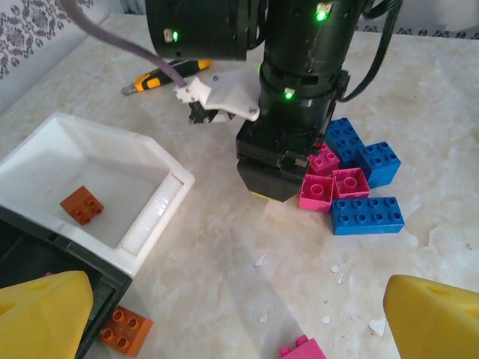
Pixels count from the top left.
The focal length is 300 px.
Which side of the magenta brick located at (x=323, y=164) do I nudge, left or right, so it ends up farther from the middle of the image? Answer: left
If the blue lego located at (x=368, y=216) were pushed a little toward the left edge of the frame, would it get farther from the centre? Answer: no
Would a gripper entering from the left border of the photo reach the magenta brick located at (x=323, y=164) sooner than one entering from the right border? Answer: no
